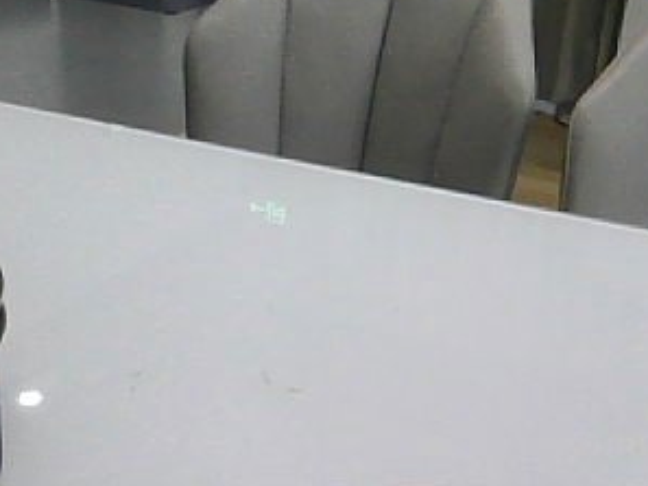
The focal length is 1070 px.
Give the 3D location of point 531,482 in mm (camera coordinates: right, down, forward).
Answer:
(108, 126, 553)

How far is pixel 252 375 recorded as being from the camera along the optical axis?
2.099 feet

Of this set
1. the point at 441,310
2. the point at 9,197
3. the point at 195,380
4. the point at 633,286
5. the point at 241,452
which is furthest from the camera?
the point at 9,197

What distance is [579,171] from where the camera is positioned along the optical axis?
4.119 feet

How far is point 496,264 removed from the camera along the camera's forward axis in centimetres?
82.0

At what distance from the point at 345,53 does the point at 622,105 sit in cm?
40.5

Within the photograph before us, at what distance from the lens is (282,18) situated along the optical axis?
1472 millimetres

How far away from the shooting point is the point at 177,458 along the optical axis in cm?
55.5

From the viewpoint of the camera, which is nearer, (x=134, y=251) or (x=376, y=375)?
(x=376, y=375)

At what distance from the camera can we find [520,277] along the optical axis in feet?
2.627

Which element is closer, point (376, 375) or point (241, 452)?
point (241, 452)

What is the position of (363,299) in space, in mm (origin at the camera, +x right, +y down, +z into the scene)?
(27, 40, 749)

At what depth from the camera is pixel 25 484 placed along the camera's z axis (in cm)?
52.7

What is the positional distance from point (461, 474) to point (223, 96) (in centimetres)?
97.8

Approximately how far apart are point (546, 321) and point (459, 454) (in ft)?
0.614

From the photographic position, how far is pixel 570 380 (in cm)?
65.9

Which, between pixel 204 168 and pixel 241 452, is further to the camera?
pixel 204 168

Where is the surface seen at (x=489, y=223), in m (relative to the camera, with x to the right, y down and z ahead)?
(0.140, -0.017, 0.903)

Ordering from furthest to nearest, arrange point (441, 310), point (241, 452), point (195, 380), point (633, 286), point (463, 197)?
point (463, 197) > point (633, 286) > point (441, 310) > point (195, 380) > point (241, 452)

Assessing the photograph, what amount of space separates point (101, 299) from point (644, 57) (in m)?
0.797

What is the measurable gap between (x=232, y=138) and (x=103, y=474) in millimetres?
974

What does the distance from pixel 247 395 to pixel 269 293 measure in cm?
14.4

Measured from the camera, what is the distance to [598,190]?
4.142 feet
